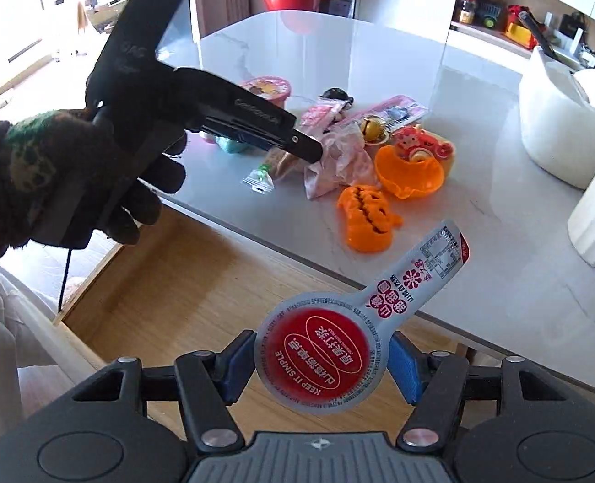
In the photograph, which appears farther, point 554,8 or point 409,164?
point 554,8

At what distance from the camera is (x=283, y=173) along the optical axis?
1.029ft

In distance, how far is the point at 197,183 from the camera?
0.326 metres

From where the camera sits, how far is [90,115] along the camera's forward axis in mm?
164

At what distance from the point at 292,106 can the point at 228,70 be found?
155 millimetres

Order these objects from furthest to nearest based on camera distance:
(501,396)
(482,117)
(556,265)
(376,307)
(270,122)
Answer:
1. (482,117)
2. (556,265)
3. (270,122)
4. (376,307)
5. (501,396)

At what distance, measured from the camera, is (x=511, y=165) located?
0.348 metres

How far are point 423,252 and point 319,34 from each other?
59.6cm

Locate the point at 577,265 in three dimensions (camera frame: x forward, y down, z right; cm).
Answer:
(26.2, 2.2, 28.7)

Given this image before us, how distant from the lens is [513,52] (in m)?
1.083

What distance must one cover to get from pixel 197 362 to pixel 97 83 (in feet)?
0.550

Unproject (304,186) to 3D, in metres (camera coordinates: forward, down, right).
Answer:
(0.321, -0.052, 0.006)

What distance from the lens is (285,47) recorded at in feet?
1.730

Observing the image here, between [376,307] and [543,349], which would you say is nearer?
[376,307]

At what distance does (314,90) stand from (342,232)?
0.242 metres

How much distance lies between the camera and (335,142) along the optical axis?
312 millimetres

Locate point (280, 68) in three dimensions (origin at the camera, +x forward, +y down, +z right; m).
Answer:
(0.472, -0.263, -0.029)

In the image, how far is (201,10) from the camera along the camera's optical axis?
47.86 inches

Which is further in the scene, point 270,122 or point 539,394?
point 270,122

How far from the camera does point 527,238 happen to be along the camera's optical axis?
11.20 inches

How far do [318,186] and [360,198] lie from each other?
42mm

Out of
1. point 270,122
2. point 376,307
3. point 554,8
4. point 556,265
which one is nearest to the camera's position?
point 376,307

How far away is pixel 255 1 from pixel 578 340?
5.802 feet
